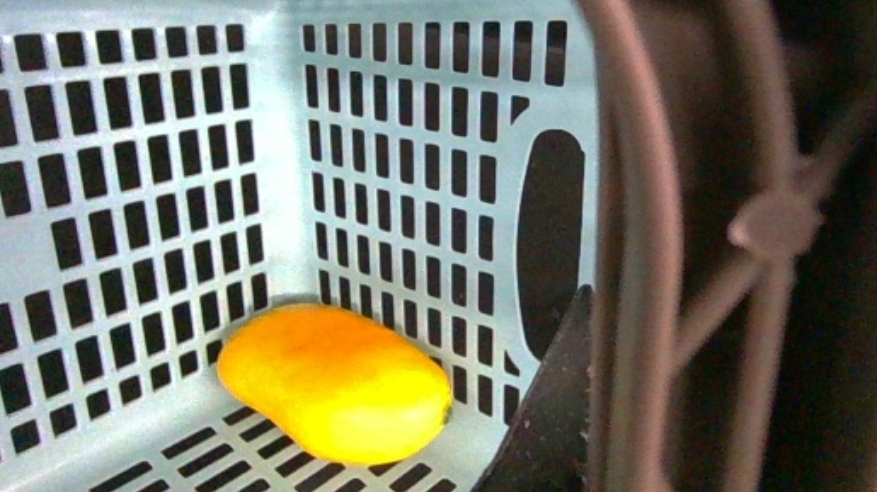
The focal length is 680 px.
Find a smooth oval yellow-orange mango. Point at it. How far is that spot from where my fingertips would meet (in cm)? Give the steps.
Where the fingertips would meet: at (608, 299), depth ≈ 10.2 cm
Smooth oval yellow-orange mango: at (356, 395), depth ≈ 28.6 cm
Forward = object depth - fingertip depth = 28.6 - 10.2 = 18.4 cm
Right of the fingertips ≈ -8.8 cm
Down from the fingertips ≈ 7.4 cm
Straight-line distance = √(forward² + right² + down²) = √(18.4² + (-8.8)² + 7.4²) = 21.7 cm
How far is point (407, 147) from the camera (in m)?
0.30
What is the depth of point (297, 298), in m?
0.36
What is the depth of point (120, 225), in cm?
28.4
